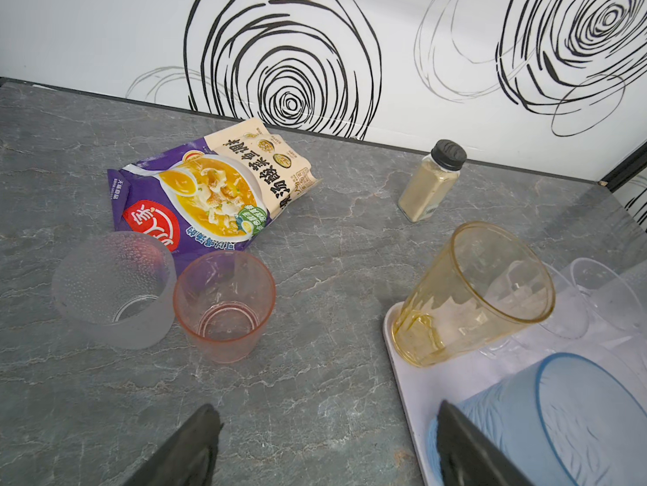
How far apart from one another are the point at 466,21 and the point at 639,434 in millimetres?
497

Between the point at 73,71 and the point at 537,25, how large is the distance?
699mm

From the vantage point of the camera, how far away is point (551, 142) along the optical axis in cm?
60.3

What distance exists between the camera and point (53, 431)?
21.6cm

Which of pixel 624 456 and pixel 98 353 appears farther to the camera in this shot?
pixel 98 353

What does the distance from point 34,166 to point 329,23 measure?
411mm

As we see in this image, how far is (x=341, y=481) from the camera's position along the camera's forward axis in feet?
0.775

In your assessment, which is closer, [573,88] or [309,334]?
[309,334]

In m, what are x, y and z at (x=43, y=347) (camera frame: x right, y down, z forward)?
(-0.229, 0.081, 0.244)

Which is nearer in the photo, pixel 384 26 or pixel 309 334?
pixel 309 334

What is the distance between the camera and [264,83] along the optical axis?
0.484m

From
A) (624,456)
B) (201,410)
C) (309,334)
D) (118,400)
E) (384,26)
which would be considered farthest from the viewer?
(384,26)

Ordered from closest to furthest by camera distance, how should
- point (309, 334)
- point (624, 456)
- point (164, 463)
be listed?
1. point (164, 463)
2. point (624, 456)
3. point (309, 334)

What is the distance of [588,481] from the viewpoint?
0.606ft

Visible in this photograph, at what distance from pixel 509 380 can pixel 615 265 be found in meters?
0.486

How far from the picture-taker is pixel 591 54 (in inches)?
19.04

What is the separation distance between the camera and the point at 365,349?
12.01 inches

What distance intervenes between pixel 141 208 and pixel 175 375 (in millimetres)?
178

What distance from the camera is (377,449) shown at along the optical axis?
255 millimetres

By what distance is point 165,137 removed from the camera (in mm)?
416

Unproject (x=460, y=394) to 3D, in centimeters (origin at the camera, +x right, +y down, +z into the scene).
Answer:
(14.2, 14.7, 29.8)

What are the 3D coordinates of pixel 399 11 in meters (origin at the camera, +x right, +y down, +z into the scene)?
(0.111, -0.312, 0.428)

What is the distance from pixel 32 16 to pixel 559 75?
0.800 m
